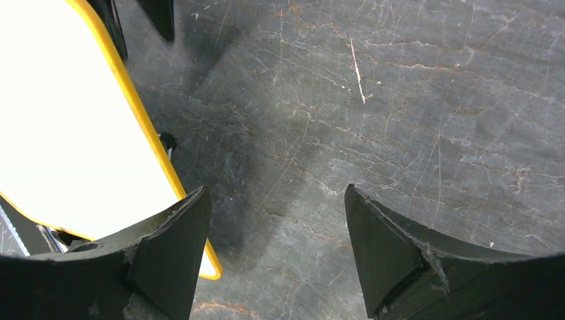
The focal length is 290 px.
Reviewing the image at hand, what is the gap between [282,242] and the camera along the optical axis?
31.1 centimetres

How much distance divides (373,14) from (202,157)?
245 millimetres

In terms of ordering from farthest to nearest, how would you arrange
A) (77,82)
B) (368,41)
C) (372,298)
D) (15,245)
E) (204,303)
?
(15,245), (204,303), (368,41), (77,82), (372,298)

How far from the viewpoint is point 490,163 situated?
0.247 m

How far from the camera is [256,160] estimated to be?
12.81 inches

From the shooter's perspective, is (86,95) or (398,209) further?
(398,209)

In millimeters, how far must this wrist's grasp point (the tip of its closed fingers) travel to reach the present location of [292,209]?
164

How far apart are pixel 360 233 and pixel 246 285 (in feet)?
0.792

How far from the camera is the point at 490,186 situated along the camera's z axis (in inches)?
9.71

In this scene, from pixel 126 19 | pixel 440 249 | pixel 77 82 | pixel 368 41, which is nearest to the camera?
pixel 440 249

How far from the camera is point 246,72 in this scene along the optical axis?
33.5 centimetres

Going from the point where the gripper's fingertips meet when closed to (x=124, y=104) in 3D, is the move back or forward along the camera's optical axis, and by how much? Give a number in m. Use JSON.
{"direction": "forward", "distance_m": 0.026}

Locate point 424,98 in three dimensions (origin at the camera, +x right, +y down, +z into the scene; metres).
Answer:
(0.134, -0.059, 0.268)

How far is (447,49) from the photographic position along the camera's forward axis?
0.263 m

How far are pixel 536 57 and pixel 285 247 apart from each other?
28.5 centimetres

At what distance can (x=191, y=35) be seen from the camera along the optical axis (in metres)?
0.366

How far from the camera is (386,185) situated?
0.276 meters

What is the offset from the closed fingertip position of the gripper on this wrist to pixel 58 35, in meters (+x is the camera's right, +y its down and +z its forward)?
(-0.121, -0.086, 0.007)

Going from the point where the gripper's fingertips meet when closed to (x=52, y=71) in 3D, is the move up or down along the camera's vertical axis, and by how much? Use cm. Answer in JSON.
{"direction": "up", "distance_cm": 7.3}

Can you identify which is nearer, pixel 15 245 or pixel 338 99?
pixel 338 99

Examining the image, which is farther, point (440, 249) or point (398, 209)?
point (398, 209)

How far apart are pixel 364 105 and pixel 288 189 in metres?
0.116

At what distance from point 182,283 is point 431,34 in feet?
0.954

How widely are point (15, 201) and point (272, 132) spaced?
15.20 inches

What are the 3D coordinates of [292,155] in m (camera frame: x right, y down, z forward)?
(0.012, -0.006, 0.311)

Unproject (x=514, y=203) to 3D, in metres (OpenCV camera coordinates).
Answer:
(0.197, 0.036, 0.240)

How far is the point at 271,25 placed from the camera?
1.071 ft
